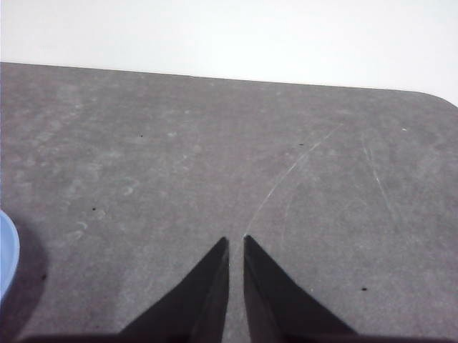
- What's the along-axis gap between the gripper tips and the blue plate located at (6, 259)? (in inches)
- 3.7 inches along the approach axis.
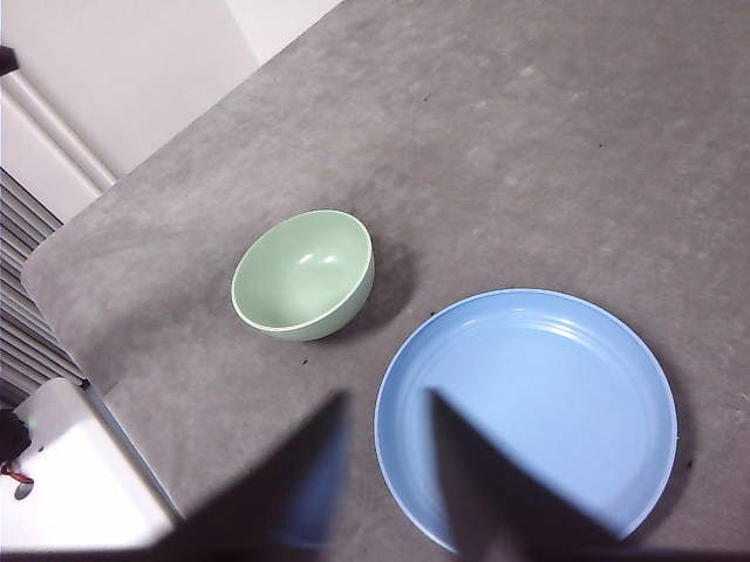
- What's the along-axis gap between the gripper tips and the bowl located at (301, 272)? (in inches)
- 15.4 inches along the approach axis.
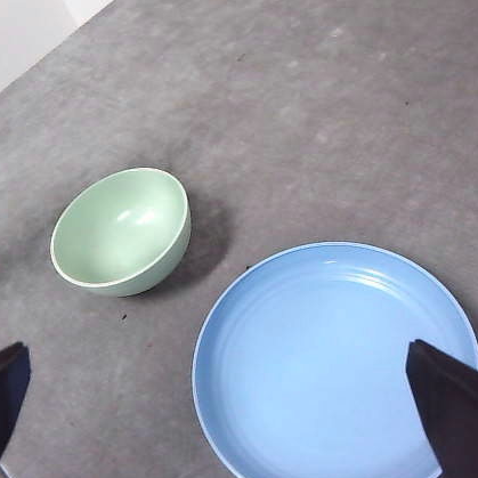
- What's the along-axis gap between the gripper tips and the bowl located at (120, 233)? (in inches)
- 15.2 inches along the approach axis.
